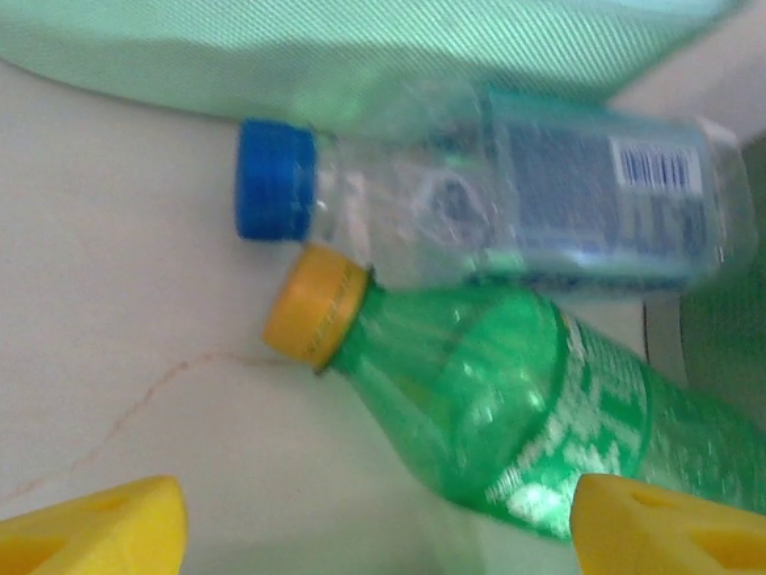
1. If the gripper's fingertips can go 60 millimetres, is the green plastic bottle located at 501,399 too far away to reach in a straight line? Answer in JSON.
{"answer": false}
2. quick one: does the yellow cap located at 318,303 move right or left to get to the green plastic bottle located at 501,399? Answer in JSON.
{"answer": "right"}
3. If the gripper moves 70 millimetres straight forward, do its fingertips overshoot the position level with the yellow cap located at 318,303? Answer in JSON.
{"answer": true}
4. As seen in the frame, should the green plastic bottle located at 501,399 be carried up or down to reach the yellow cap located at 318,303? Answer in JSON.
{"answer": "up"}
